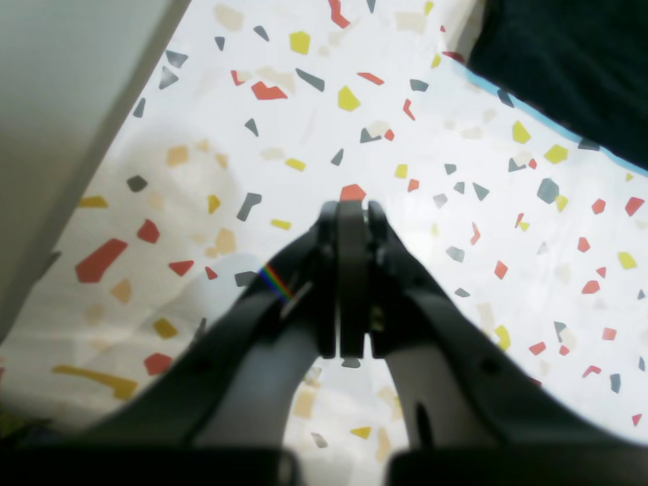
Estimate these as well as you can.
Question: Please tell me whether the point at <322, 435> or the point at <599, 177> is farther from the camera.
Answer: The point at <599, 177>.

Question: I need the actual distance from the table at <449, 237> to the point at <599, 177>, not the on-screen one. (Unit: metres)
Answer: 0.104 meters.

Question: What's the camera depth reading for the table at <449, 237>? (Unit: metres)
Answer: 0.188 meters.

